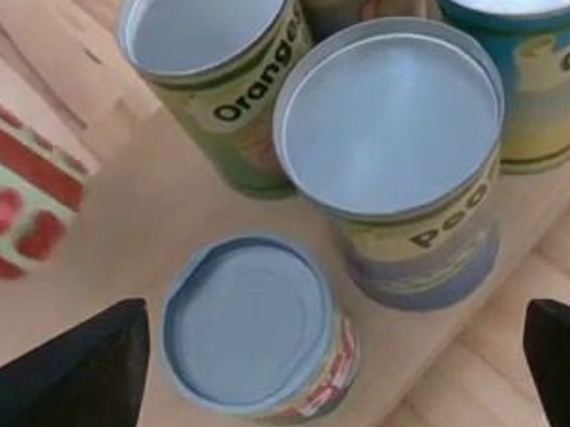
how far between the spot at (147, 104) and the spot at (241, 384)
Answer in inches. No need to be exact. Just about 10 in.
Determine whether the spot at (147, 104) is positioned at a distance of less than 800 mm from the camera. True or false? True
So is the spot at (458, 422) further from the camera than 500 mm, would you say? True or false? False
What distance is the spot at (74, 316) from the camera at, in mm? 299 mm.
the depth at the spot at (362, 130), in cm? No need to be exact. Estimated at 18 cm.
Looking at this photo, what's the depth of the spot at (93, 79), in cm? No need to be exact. The camera is 43 cm from the spot at (93, 79).
